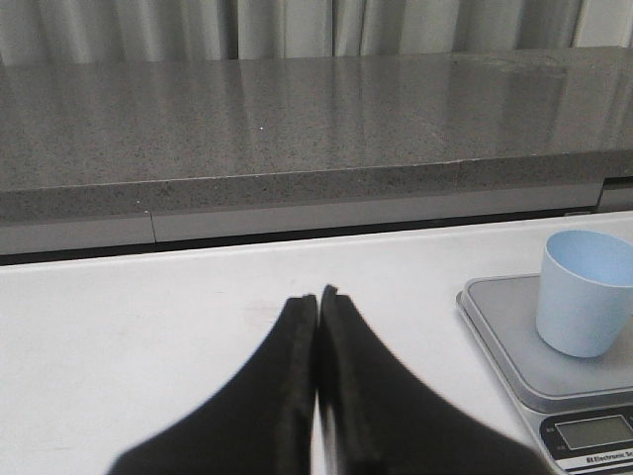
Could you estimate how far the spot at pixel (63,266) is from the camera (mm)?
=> 562 millimetres
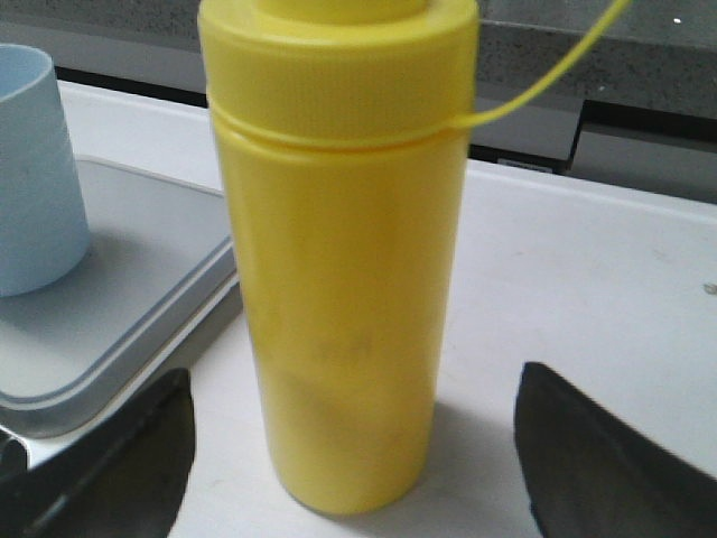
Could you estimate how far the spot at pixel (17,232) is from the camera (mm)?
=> 212 millimetres
